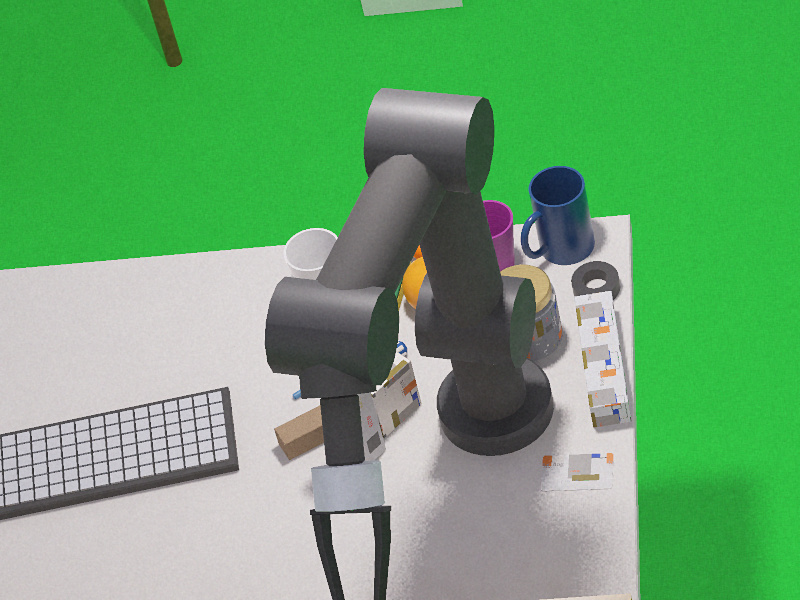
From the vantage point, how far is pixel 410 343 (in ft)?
12.62

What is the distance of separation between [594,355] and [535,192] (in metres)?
0.25

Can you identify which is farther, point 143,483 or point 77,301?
point 77,301

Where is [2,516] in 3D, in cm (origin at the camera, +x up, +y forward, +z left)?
(-26.7, 376.1, 49.1)

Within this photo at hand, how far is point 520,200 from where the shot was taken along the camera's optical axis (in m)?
4.89

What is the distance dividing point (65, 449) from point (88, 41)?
1644 mm

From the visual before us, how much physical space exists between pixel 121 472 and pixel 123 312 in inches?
11.11

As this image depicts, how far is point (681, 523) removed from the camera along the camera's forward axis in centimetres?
441.4

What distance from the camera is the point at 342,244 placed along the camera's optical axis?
3.32 m

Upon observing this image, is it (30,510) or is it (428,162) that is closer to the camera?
(428,162)

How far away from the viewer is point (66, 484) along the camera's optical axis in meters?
3.77

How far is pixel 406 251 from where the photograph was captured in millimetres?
3321

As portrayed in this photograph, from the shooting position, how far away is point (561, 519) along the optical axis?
362.5cm

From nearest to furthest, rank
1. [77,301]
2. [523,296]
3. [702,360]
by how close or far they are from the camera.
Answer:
[523,296] → [77,301] → [702,360]

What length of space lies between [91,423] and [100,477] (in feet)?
0.30

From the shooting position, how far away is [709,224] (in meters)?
4.79

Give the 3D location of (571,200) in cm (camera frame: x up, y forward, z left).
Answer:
(12.5, 381.3, -21.5)
